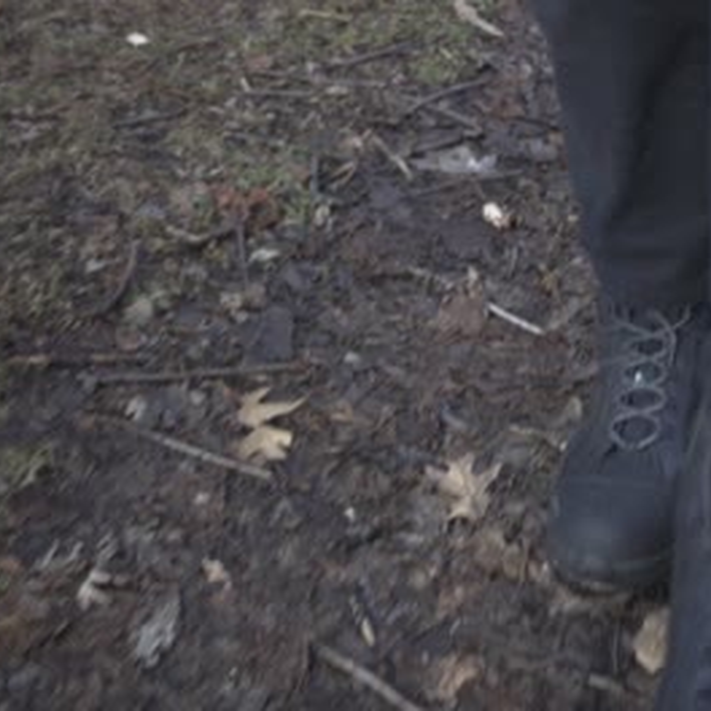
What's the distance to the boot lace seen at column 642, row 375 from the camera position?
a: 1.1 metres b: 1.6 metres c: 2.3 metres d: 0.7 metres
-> b
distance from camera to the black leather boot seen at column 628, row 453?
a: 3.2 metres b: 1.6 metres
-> b
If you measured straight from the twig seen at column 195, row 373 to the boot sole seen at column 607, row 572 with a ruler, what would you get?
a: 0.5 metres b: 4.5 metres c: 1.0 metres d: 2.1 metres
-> a
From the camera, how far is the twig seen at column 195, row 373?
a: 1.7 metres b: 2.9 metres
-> a
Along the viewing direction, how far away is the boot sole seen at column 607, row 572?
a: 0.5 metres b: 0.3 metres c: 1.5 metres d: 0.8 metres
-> c
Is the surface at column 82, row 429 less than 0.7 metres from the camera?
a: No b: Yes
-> a
